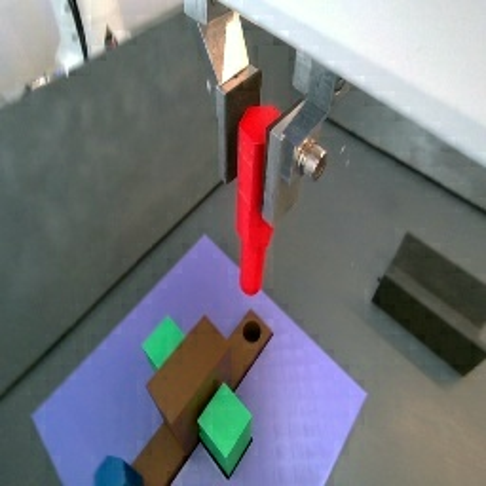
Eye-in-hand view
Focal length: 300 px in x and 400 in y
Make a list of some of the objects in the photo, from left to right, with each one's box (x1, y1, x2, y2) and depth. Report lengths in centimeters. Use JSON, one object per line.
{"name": "purple square board", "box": [32, 237, 366, 486], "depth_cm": 28.1}
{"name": "brown block", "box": [133, 423, 192, 486], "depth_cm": 25.6}
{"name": "green block", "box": [142, 317, 184, 370], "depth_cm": 25.9}
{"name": "brown block", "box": [148, 317, 232, 452], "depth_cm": 21.6}
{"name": "green block", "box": [197, 383, 252, 477], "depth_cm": 22.2}
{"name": "brown block", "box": [228, 311, 273, 389], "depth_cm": 32.7}
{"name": "black block", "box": [372, 234, 486, 374], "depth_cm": 39.6}

